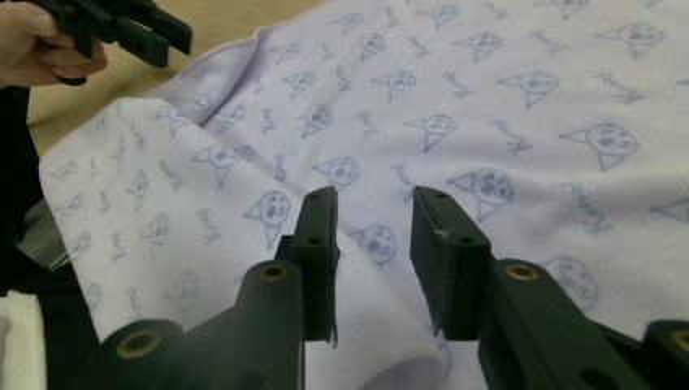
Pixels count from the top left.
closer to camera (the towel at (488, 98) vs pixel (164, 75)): towel at (488, 98)
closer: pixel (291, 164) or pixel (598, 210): pixel (598, 210)
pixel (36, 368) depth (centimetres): 24
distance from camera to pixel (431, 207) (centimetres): 9
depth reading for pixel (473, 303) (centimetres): 7
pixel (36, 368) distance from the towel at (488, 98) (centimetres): 35
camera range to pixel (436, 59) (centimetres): 24
